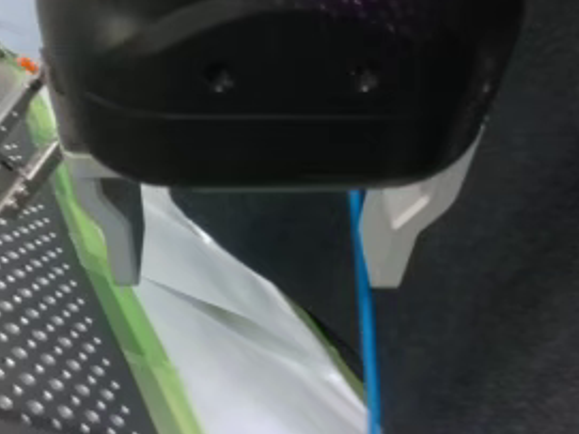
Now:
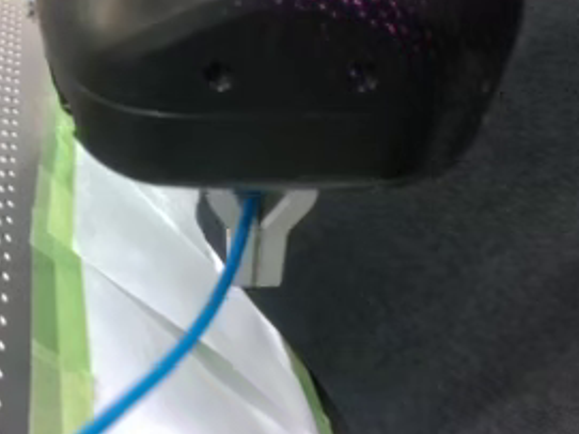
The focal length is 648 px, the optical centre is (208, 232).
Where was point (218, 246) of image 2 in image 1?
[196, 219]
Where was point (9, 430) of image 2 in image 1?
[143, 430]
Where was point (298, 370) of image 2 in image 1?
[298, 312]
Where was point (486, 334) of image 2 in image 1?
[458, 244]
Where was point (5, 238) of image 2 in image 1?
[64, 267]
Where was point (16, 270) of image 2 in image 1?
[84, 293]
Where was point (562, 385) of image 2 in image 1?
[539, 274]
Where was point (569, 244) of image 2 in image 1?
[513, 151]
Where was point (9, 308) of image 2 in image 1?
[96, 328]
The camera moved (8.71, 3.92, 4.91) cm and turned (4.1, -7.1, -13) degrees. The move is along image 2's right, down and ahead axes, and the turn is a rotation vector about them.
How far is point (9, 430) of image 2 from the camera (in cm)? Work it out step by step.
In image 1: (143, 430)
Lens distortion: small
With the camera's turn undone = (143, 430) rotated by (-4.1, 7.1, 13) degrees = (174, 468)
Parallax in x = 174 - 9 = 165 px
Pixels from centre = 174 - 208 = -34 px
Depth = (focal length · move right - pixels from centre · move ahead) / parallax = (648 · 8.71 - (-34) · 4.91) / 165 = (5644.08 - (-166.94)) / 165 = 5811.02 / 165 = 35.2 cm
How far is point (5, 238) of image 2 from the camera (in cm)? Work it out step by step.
In image 1: (64, 267)
Lens distortion: small
With the camera's turn undone = (64, 267) rotated by (-4.1, 7.1, 13) degrees = (136, 288)
Parallax in x = 136 - 5 = 131 px
Pixels from centre = 136 - 208 = -72 px
Depth = (focal length · move right - pixels from centre · move ahead) / parallax = (648 · 8.71 - (-72) · 4.91) / 131 = (5644.08 - (-353.52)) / 131 = 5997.6 / 131 = 45.8 cm
